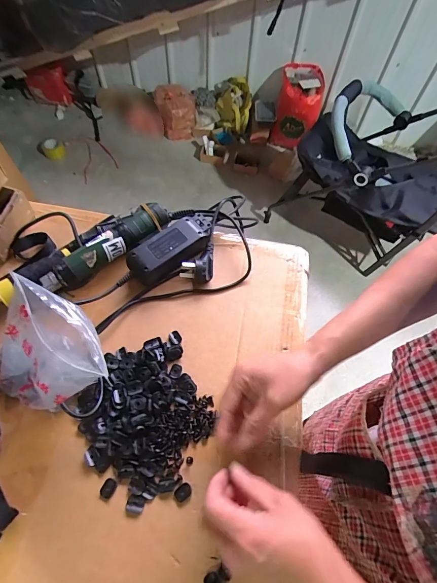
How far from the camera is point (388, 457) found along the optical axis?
0.927 ft

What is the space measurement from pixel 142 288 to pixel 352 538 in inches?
15.81

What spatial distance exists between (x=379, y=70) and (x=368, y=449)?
75.40 inches

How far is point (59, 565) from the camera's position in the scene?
1.150ft

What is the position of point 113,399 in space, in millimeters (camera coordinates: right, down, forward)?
(-129, 133, 418)

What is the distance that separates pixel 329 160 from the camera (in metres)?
1.34

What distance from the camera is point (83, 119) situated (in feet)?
6.04

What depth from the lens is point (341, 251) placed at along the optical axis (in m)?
1.58

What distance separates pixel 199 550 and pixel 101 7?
159.8cm

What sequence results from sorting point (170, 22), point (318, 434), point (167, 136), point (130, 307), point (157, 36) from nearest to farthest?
1. point (130, 307)
2. point (318, 434)
3. point (170, 22)
4. point (157, 36)
5. point (167, 136)

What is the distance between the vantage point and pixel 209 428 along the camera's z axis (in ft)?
1.35

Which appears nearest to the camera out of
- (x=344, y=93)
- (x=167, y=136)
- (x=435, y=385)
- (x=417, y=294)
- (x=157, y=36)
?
(x=435, y=385)

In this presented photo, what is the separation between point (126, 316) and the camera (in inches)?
18.89

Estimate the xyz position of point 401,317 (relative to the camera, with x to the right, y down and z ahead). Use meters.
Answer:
(0.196, 0.027, 0.363)

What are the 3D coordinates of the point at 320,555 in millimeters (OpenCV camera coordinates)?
(80, 207, 265)

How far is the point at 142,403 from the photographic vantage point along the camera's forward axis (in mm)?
415

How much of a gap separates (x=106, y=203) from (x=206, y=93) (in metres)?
0.80

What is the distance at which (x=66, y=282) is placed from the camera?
0.48m

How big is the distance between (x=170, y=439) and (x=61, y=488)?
130 millimetres

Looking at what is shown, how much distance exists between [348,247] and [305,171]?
1.427 feet

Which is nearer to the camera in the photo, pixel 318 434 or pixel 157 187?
pixel 318 434

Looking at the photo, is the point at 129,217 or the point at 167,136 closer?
the point at 129,217
